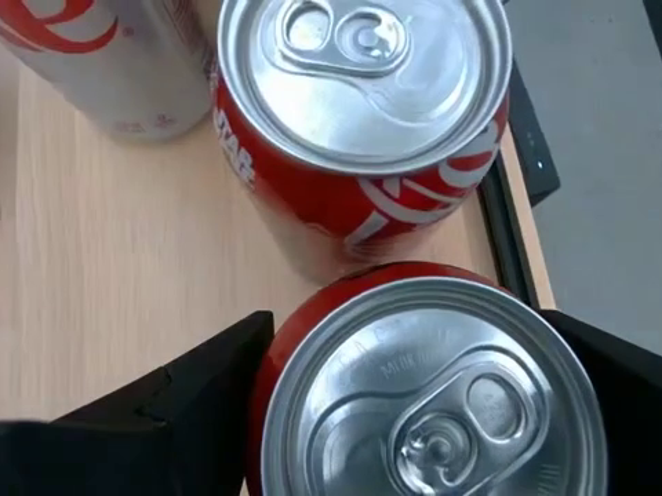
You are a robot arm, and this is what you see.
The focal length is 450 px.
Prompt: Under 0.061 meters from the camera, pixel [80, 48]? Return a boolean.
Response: False

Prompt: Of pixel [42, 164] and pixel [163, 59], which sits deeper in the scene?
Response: That's pixel [42, 164].

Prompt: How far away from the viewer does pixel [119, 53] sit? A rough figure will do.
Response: Roughly 0.15 meters from the viewpoint.

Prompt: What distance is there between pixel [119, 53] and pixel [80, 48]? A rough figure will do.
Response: Approximately 0.01 meters.

